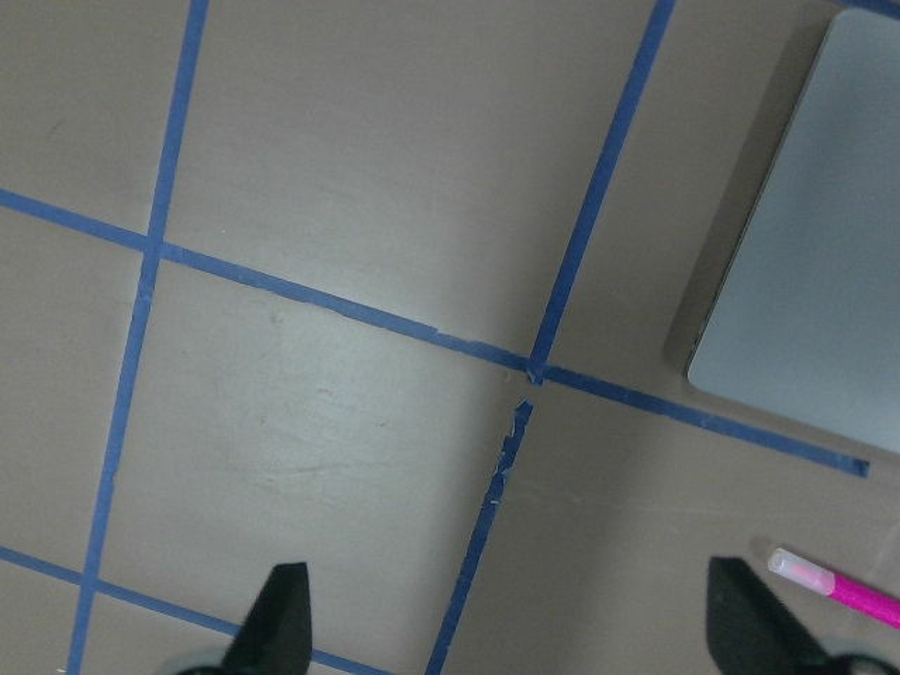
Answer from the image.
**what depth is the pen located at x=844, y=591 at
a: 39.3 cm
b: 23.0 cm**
a

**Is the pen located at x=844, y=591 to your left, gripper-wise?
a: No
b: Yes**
a

